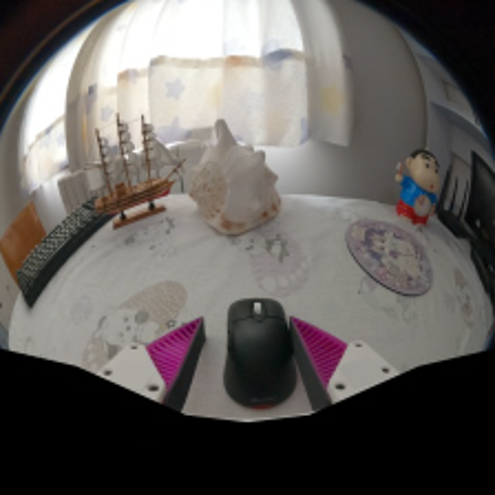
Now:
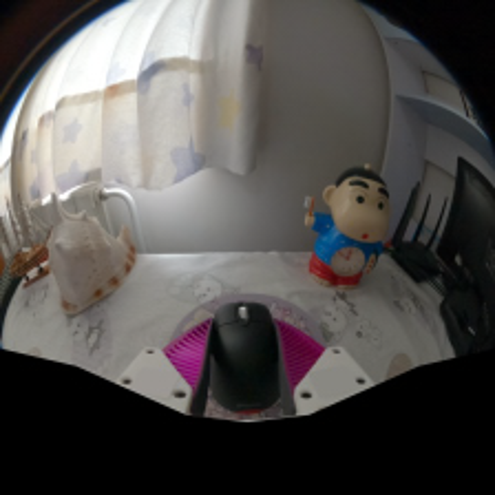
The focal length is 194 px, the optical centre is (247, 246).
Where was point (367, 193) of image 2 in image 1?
[430, 163]
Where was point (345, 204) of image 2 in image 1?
[420, 168]
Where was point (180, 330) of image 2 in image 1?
[349, 236]
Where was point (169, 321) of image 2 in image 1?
[338, 231]
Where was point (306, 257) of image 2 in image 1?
[392, 206]
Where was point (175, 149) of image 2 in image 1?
[302, 118]
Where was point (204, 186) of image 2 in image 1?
[307, 153]
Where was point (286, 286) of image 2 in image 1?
[391, 219]
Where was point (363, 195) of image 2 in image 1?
[428, 163]
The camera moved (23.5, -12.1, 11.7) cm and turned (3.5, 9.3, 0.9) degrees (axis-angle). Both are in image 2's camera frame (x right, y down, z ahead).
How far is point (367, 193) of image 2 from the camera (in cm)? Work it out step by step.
In image 1: (430, 163)
Lens distortion: too large to triangulate
Depth by eye ≈ 23.3 cm
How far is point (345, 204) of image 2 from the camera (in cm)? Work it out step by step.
In image 1: (420, 168)
Lens distortion: too large to triangulate
Depth by eye ≈ 25.8 cm
